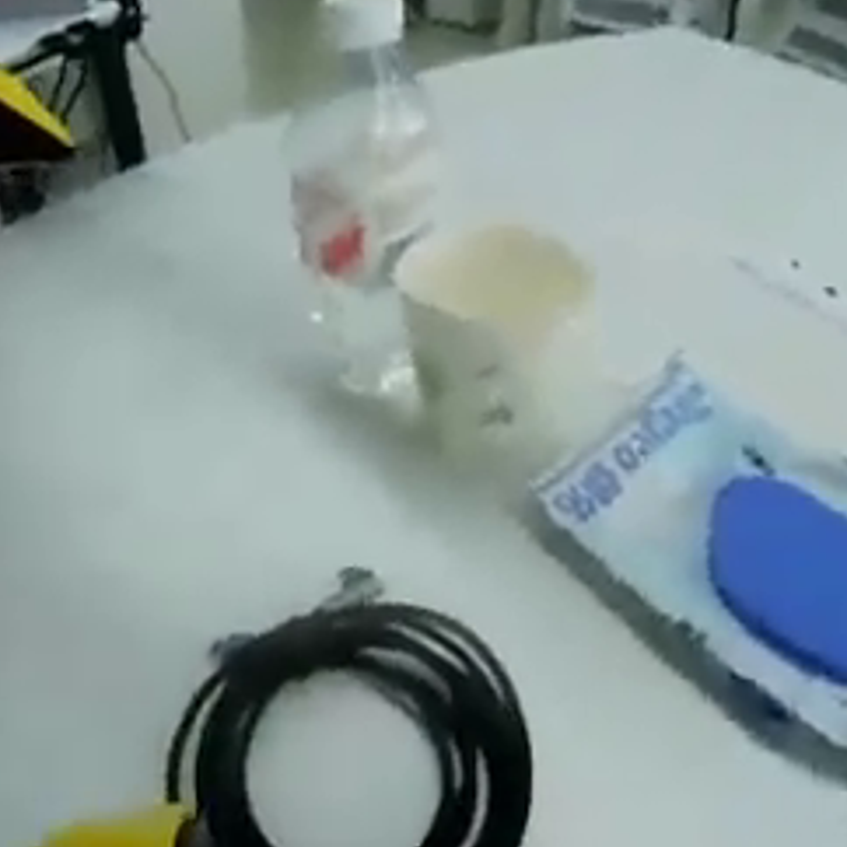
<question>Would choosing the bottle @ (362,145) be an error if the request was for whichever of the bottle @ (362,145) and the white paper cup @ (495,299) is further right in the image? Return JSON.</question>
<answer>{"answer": "yes"}</answer>
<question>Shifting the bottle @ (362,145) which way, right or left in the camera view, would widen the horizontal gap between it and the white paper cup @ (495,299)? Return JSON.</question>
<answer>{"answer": "left"}</answer>
